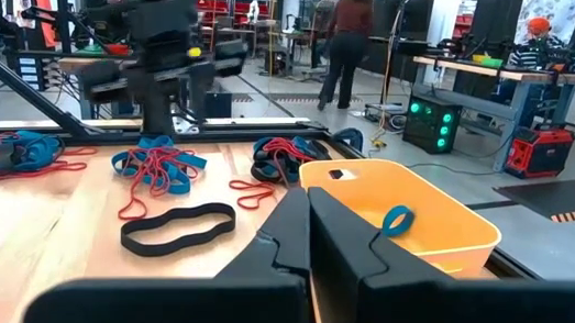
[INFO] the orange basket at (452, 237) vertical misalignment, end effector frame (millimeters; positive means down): 169
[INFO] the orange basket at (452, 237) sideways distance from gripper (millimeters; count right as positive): 187
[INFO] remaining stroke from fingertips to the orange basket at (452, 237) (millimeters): 227
